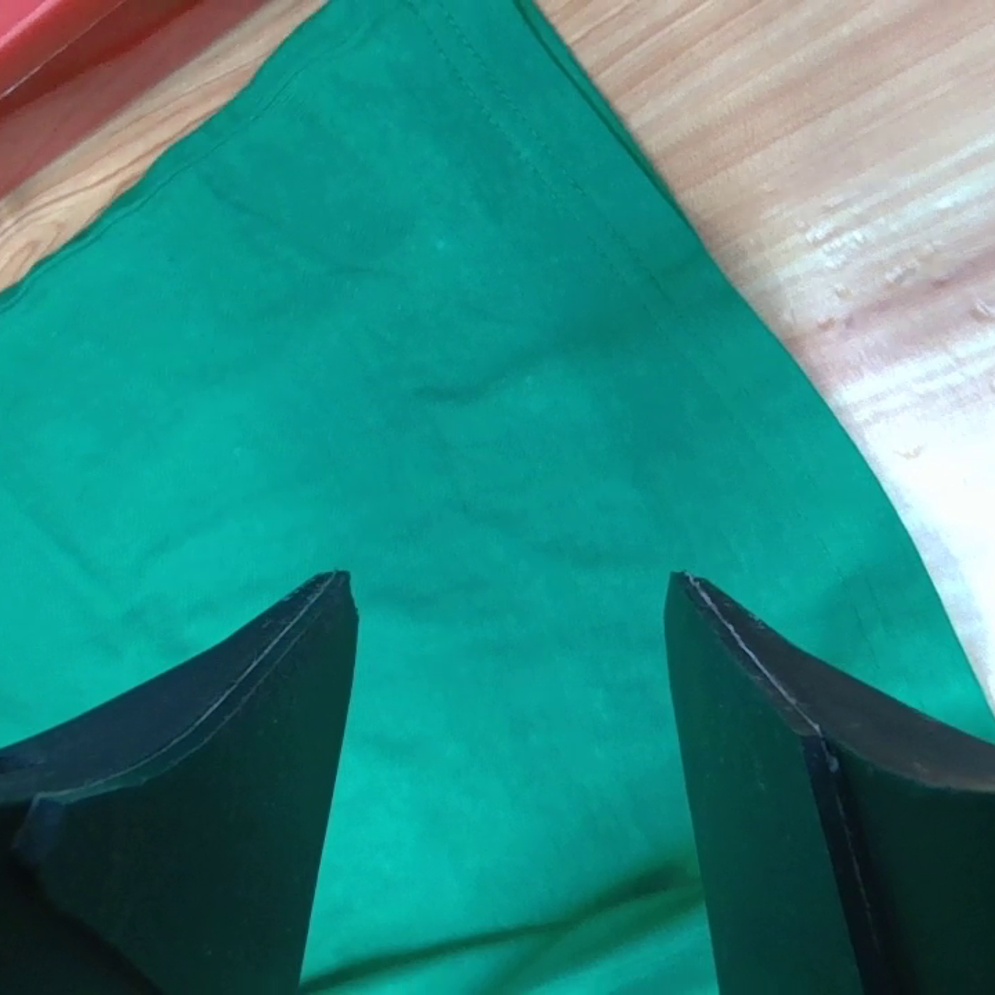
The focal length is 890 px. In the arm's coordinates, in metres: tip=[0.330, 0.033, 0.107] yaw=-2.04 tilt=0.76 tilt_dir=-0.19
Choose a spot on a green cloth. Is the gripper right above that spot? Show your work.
Green cloth: at (389, 357)
Going straight down, the gripper lands at: (599, 506)
Offset right in the picture ≈ -0.057 m
Offset up in the picture ≈ 0.039 m
Picture right, in the arm's axes = (cos(yaw), sin(yaw)) = (cos(-2.04), sin(-2.04)) = (-0.452, -0.892)
Picture up, in the arm's axes = (-sin(yaw), cos(yaw)) = (0.892, -0.452)
Move = offset right × picture right + offset up × picture up = -0.057 × (-0.452, -0.892) + 0.039 × (0.892, -0.452) = (0.061, 0.033) m
New position = tip + move = (0.330, 0.033) + (0.061, 0.033) = (0.391, 0.066) m
Length of the move = √(0.061² + 0.033²) = 0.069 m
Lined up (within 0.02 m)? 0.069 ≥ 0.02, so no
